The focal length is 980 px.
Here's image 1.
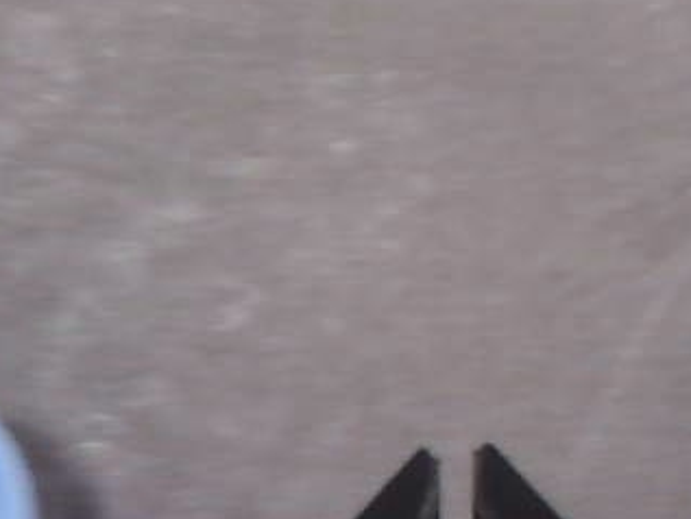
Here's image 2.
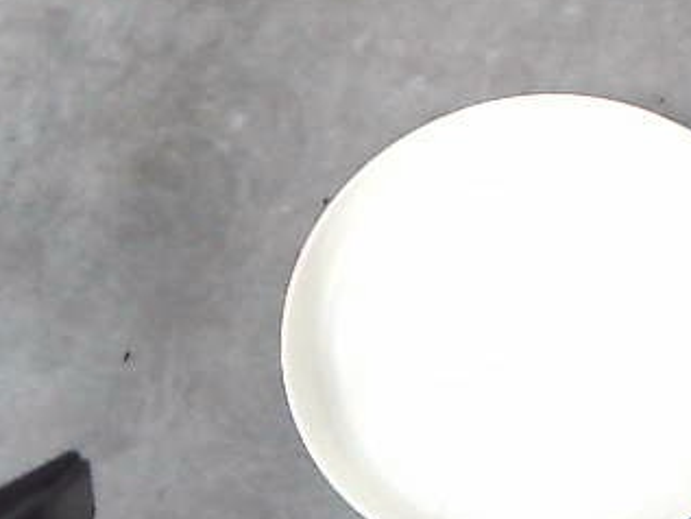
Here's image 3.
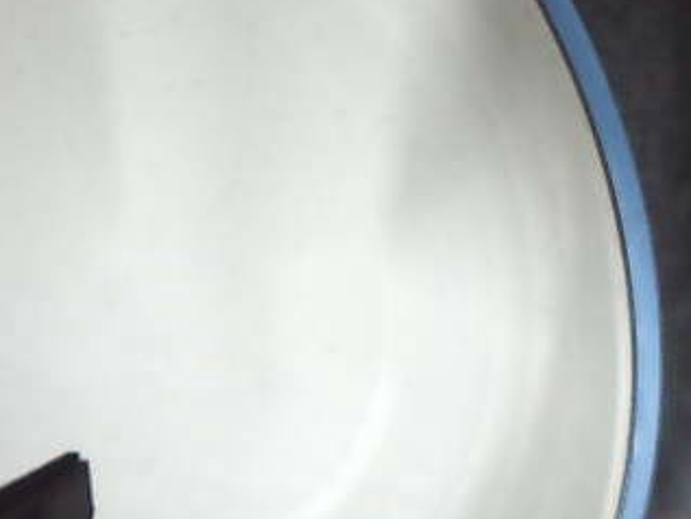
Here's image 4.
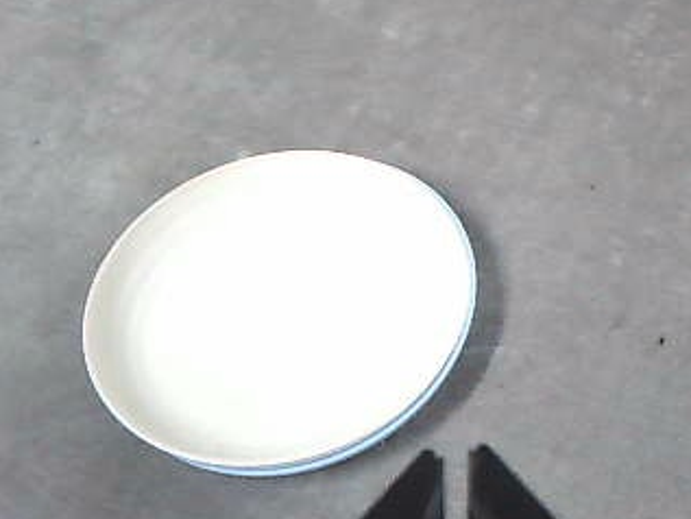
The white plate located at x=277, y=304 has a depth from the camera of 545 millimetres.
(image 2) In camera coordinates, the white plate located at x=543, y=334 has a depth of 403 millimetres.
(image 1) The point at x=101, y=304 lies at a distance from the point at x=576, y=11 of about 384 millimetres.
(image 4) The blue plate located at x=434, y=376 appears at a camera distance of 486 millimetres.
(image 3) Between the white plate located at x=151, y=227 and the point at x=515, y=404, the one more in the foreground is the point at x=515, y=404.
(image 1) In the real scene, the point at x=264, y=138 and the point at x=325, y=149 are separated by 32 millimetres, point to point.
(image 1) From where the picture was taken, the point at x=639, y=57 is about 550 millimetres away.
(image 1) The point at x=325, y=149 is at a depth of 464 millimetres.
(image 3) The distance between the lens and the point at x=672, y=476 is 161 millimetres.
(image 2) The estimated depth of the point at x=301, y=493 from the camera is 422 millimetres.
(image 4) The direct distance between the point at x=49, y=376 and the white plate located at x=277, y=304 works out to 134 millimetres.
